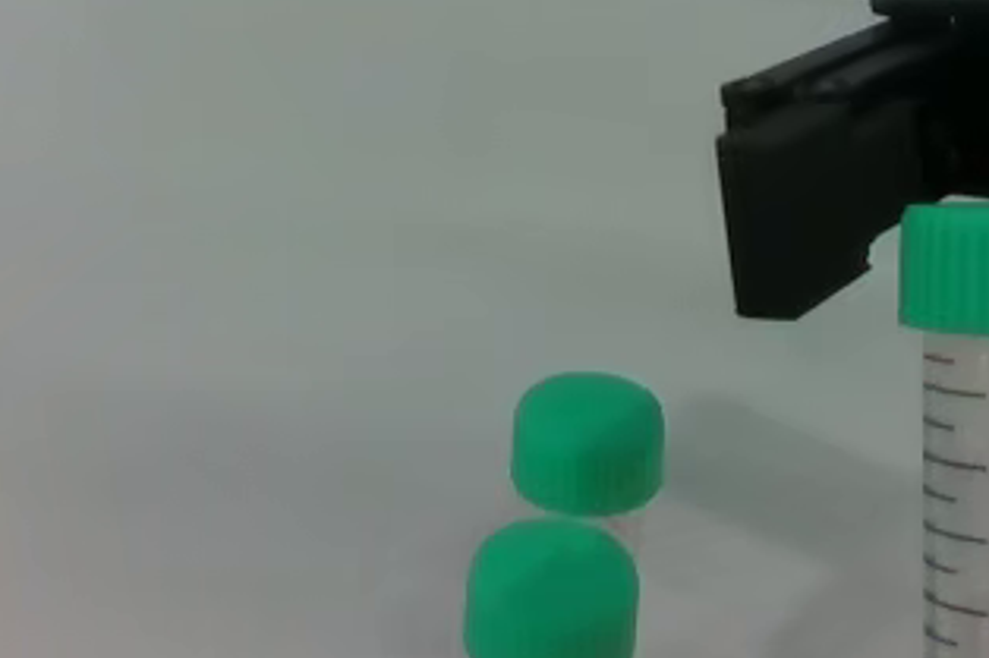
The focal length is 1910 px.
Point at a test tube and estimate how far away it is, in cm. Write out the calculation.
Pixel: (549, 628)
Edge pixels: (464, 627), (631, 655)
Apparent span = √((631 - 464)² + (655 - 627)²) = 169 px
Real span ≈ 2.0 cm
Depth = focal length · real span / apparent span = 1910 · 2.0 / 169 = 22.6 cm
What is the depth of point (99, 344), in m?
0.479
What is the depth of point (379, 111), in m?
0.617
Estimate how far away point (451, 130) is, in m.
0.610
